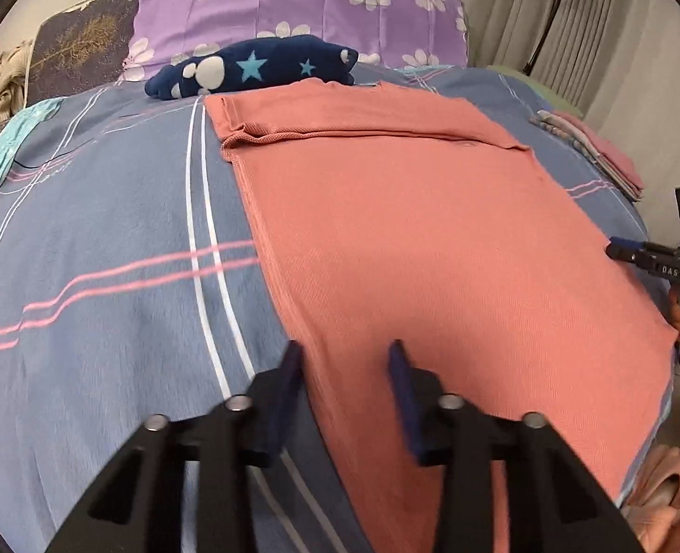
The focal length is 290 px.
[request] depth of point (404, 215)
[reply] about 18.2 cm
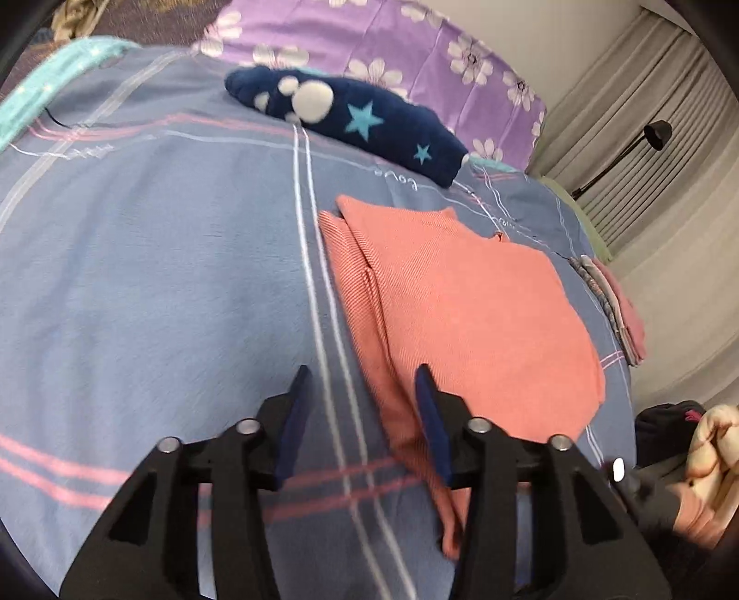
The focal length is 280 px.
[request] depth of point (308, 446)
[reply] about 11.7 cm
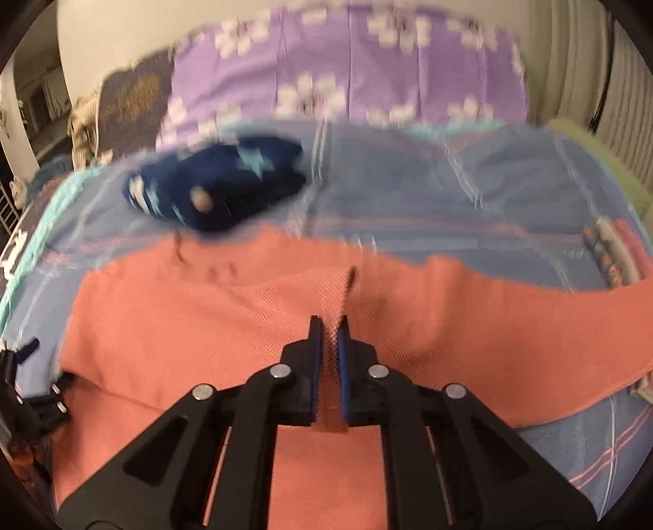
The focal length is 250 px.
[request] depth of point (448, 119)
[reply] about 69.6 cm
